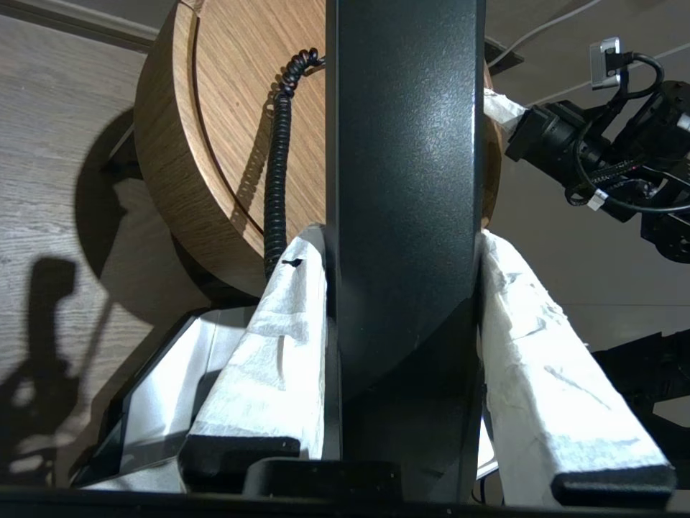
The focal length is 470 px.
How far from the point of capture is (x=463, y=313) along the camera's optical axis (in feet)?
0.301

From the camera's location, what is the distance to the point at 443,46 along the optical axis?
0.089 m

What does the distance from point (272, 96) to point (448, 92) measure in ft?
1.238

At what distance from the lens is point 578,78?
109.4 centimetres

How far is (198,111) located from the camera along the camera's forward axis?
0.390 meters

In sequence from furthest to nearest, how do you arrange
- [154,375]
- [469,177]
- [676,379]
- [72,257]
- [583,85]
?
1. [583,85]
2. [72,257]
3. [154,375]
4. [676,379]
5. [469,177]

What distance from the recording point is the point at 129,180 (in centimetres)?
89.6

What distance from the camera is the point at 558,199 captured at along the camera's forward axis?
108.5cm

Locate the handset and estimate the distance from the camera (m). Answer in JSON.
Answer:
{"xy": [405, 216], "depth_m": 0.091}

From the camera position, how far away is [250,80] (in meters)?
0.424

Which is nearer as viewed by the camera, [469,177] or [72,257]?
[469,177]

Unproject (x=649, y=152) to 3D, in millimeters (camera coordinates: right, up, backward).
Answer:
(277, 97, -415)

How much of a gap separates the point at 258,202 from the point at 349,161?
33.6 centimetres

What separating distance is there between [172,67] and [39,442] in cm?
74.0

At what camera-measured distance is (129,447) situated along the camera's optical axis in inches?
25.29

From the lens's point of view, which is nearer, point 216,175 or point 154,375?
point 216,175

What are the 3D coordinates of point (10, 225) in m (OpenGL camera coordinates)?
(-0.556, 0.055, -0.784)
